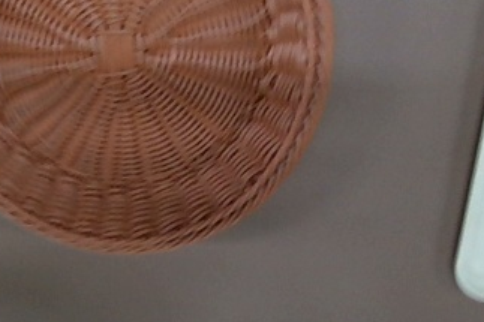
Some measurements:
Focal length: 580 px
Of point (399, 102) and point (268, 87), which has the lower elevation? point (399, 102)
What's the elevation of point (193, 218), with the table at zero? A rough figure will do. 5 centimetres
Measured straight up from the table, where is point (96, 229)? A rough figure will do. 5 centimetres
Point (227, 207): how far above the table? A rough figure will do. 5 centimetres
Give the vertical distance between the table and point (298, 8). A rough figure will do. 5 centimetres
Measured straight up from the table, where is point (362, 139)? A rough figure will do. 0 centimetres
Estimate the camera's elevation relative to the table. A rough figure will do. 45 centimetres
